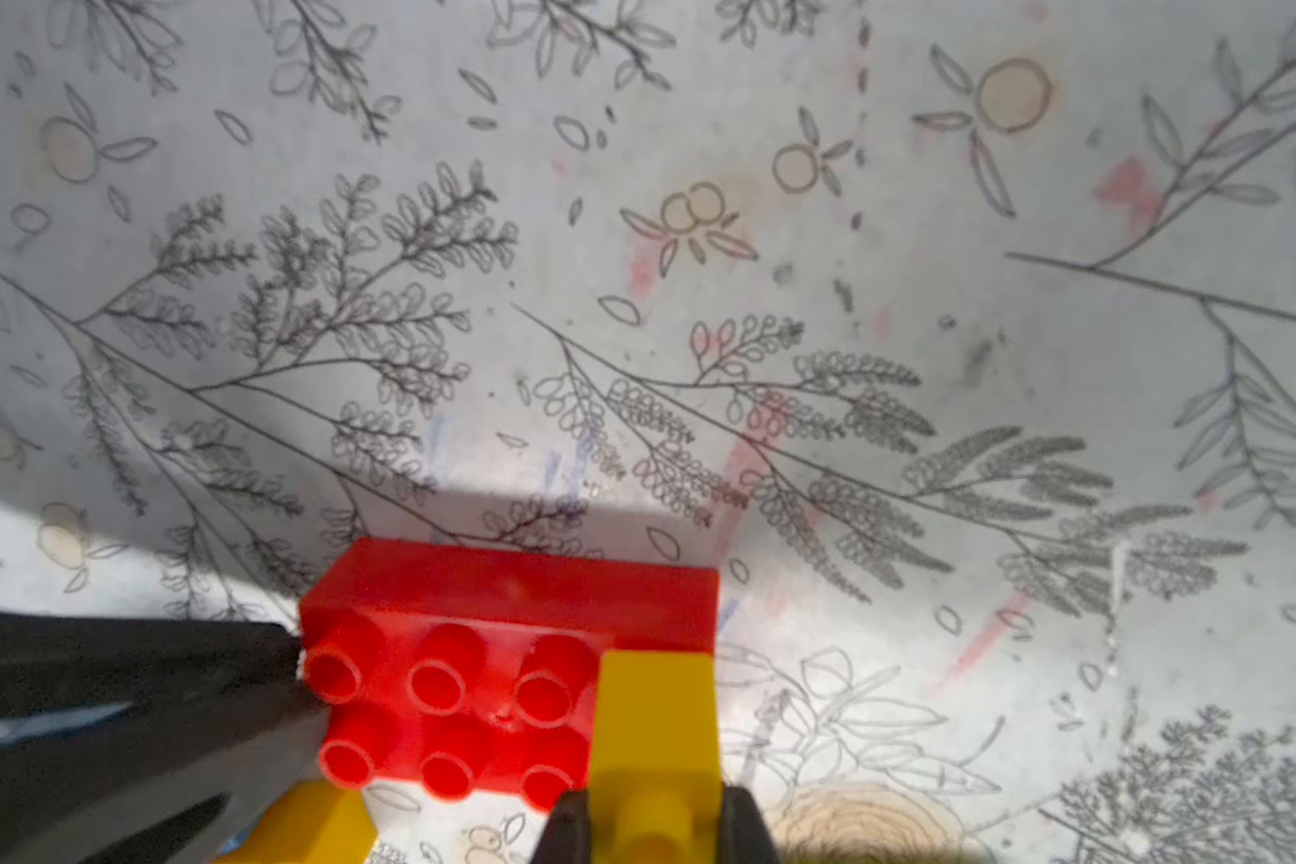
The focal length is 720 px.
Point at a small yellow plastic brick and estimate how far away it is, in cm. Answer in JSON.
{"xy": [658, 788], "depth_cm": 8.3}
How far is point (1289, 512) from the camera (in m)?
0.104
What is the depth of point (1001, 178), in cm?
9.4
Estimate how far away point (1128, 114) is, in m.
0.089
